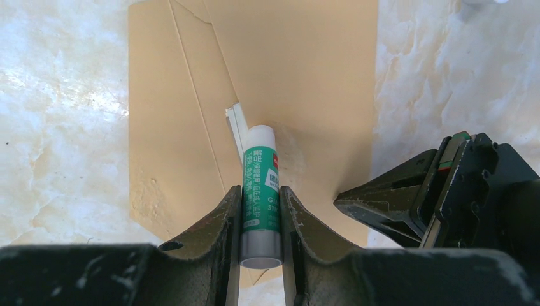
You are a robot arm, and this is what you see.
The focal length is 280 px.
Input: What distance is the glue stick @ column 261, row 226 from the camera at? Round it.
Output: 5 in.
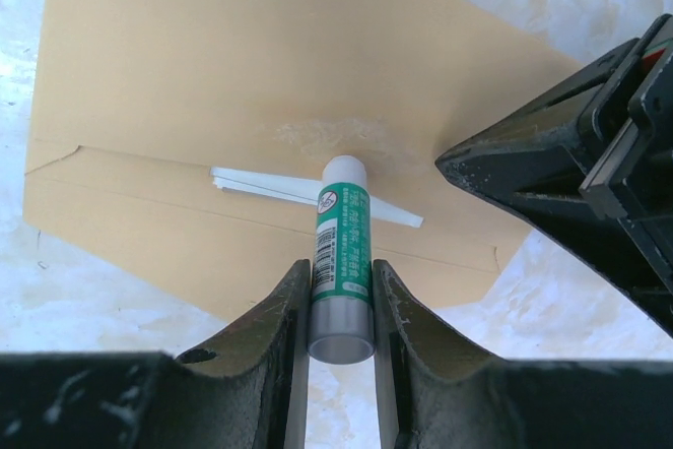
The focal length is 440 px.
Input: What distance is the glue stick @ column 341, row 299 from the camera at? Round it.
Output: 4 in.
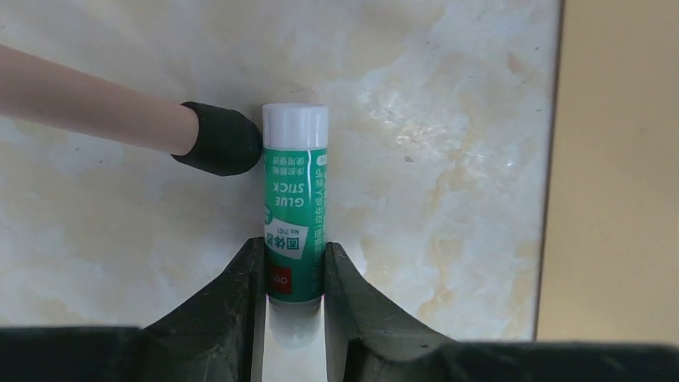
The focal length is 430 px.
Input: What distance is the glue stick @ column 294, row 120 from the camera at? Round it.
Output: 5 in.
